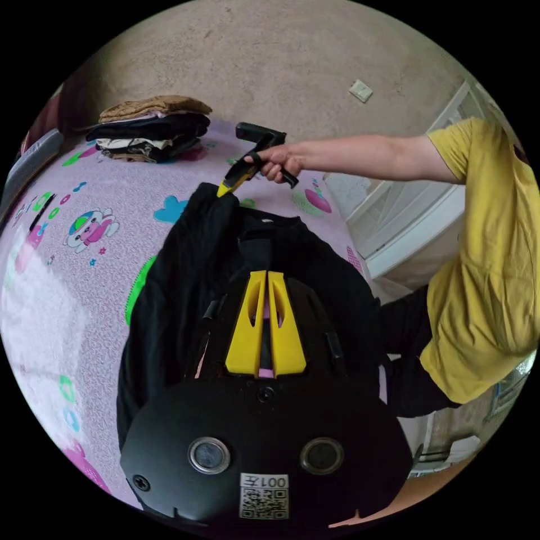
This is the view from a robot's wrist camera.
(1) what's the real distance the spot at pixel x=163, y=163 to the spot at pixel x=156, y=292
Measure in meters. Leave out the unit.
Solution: 0.435
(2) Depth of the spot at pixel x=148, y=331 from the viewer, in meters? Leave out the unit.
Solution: 0.169
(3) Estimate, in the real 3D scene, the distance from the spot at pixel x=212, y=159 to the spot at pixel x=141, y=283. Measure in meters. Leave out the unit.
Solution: 0.501
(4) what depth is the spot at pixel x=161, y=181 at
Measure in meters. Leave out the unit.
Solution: 0.314
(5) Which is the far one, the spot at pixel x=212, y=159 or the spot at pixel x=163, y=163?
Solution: spot at pixel x=212, y=159
